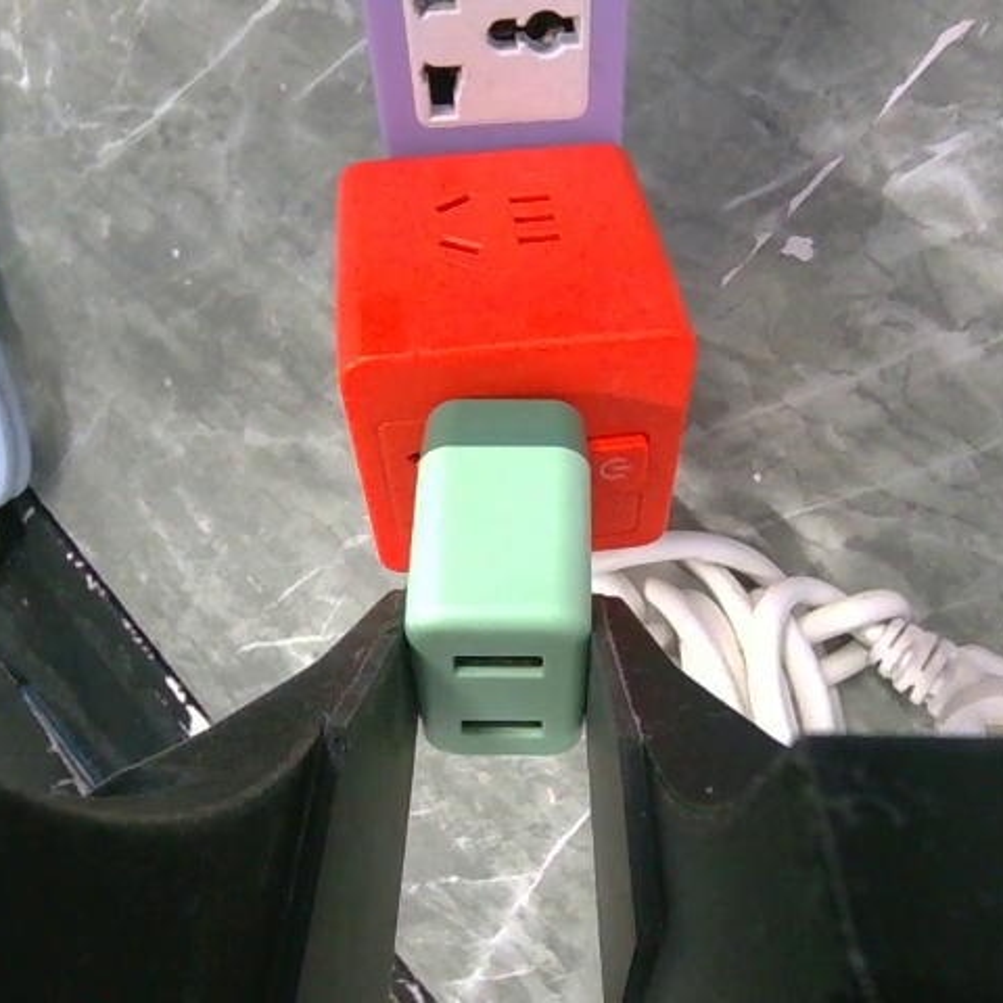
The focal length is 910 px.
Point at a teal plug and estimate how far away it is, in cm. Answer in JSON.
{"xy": [500, 517], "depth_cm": 13.0}
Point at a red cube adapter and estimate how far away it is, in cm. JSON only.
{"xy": [506, 281], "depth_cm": 15.2}
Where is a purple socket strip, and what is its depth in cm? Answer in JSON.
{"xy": [569, 82], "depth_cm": 17.4}
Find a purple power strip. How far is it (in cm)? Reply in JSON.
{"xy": [414, 136], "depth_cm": 17.8}
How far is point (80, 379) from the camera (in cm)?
33.6
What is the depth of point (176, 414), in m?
0.320
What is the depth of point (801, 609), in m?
0.231
